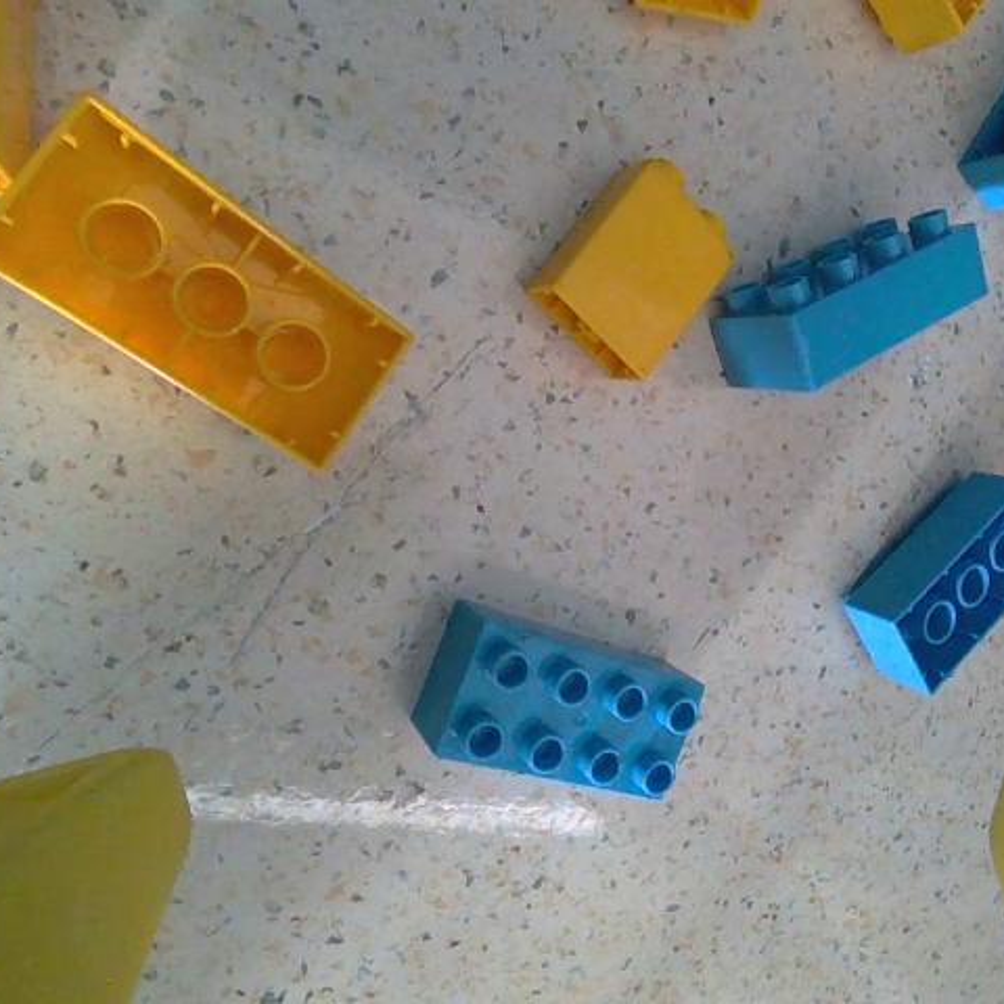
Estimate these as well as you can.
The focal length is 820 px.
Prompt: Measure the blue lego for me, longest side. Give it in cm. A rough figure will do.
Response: 7 cm.

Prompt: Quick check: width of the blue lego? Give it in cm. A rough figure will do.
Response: My estimate is 3 cm.

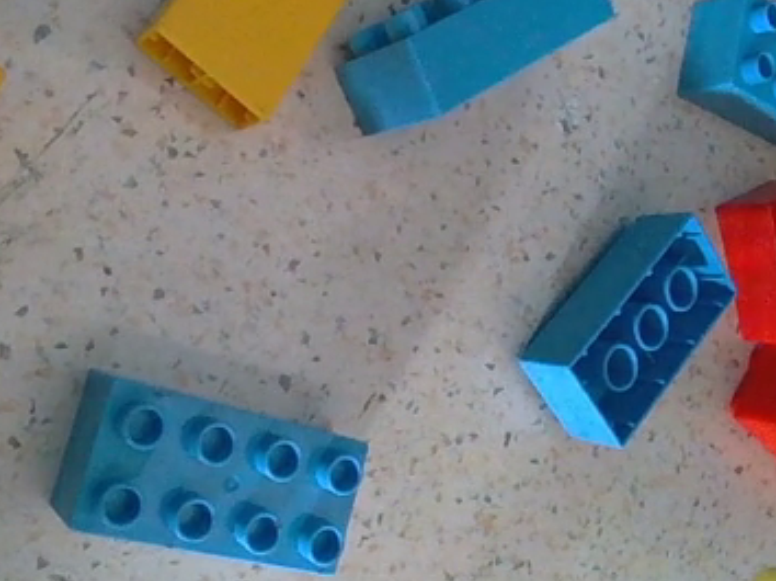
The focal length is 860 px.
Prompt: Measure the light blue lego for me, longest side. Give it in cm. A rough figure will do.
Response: 7 cm.

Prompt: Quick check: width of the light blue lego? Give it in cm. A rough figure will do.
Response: My estimate is 3 cm.

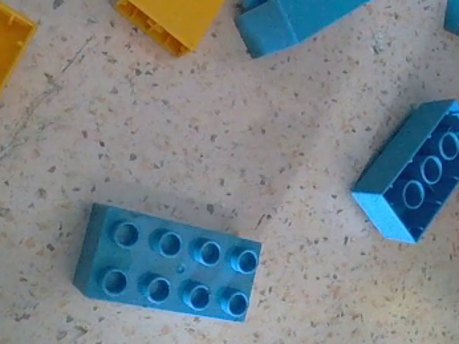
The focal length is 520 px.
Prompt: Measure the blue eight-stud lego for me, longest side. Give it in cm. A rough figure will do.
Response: 7 cm.

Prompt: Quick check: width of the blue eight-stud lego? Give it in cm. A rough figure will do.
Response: My estimate is 3 cm.

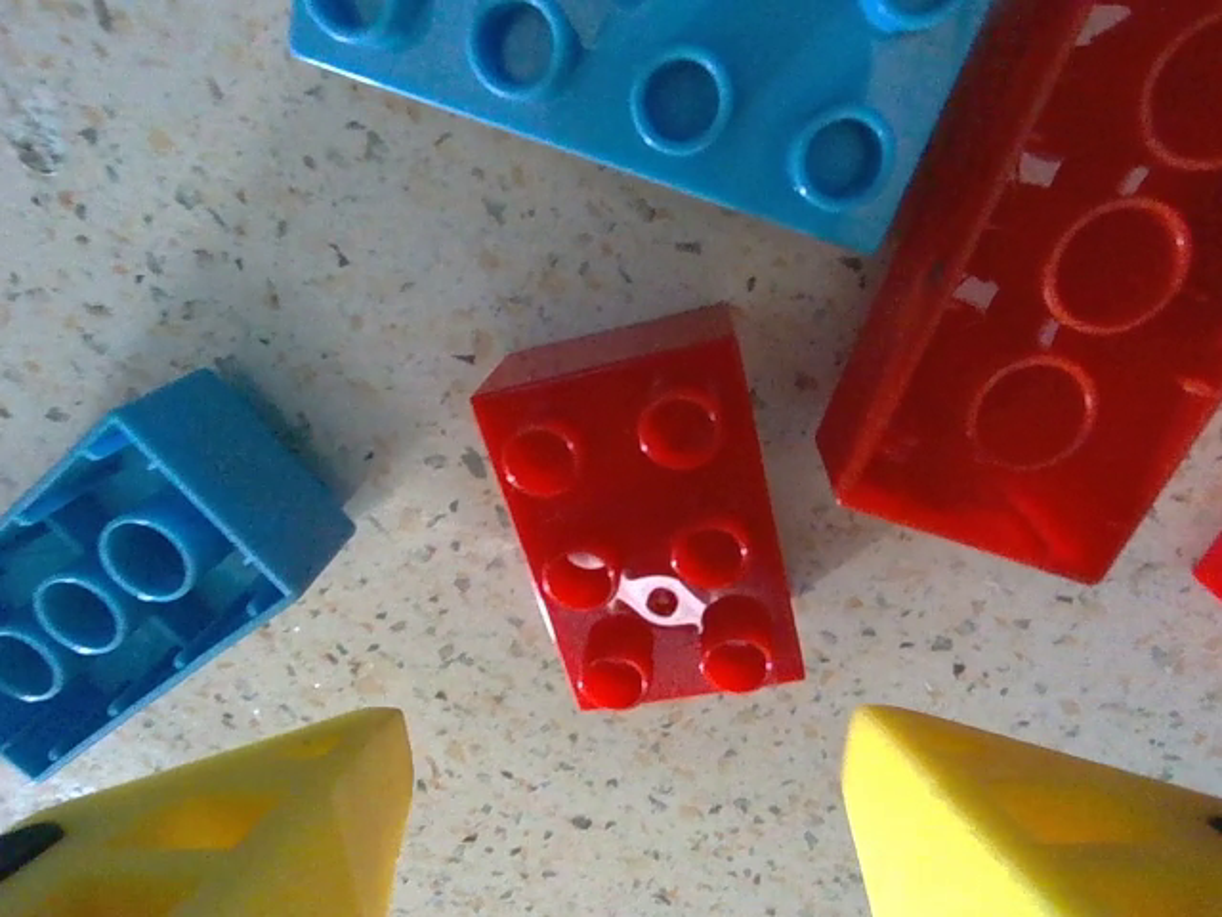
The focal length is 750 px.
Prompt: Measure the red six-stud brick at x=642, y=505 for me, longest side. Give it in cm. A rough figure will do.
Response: 5 cm.

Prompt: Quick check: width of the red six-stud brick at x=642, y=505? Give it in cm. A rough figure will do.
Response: My estimate is 3 cm.

